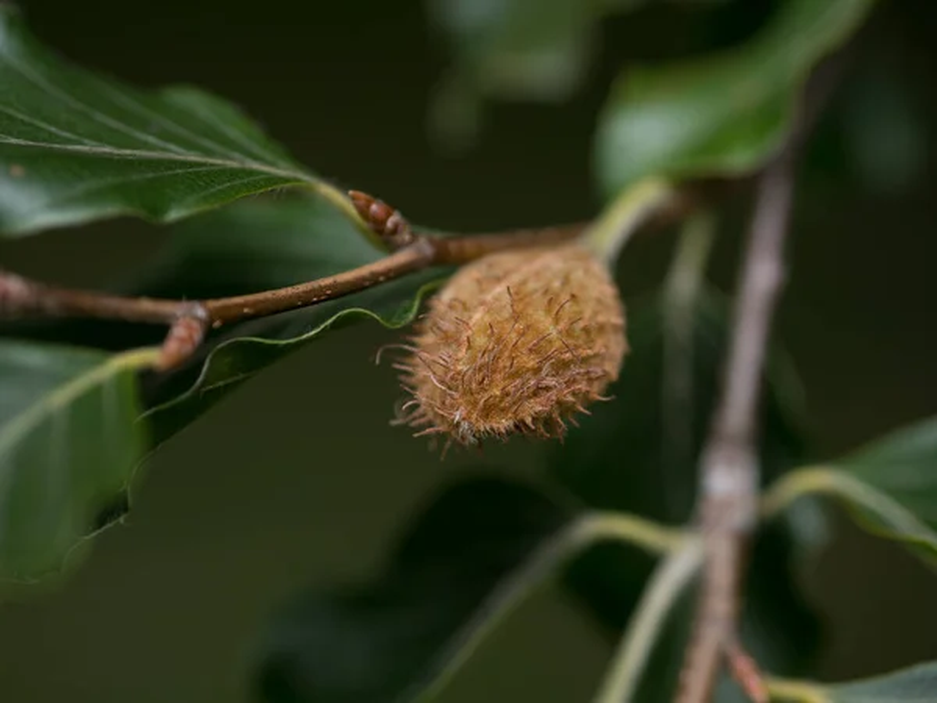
Give the 3D distance separating the branch node seen at (183,336) and the thin branch seen at (737,439). I need it in inches. Answer in a sentence.

The distance is about 2.8 inches.

Compute the depth of the surface at (650,452) in camera coordinates. I need it in inches. Tell me briefly.

Roughly 8.4 inches from the viewpoint.

From this vantage point, how far off is the surface at (589,374) (inches)? Tell me briefly.

5.8 inches.

Is the thin branch seen at (737,439) or is the brown seed pod seen at (514,346) the farther one from the camera? Answer in a sentence.

The thin branch lies farther out.

Give the 3D distance separating the brown seed pod seen at (514,346) and the surface at (3,502). I need it in inches. Answer in a sentence.

That's roughly 1.7 inches.

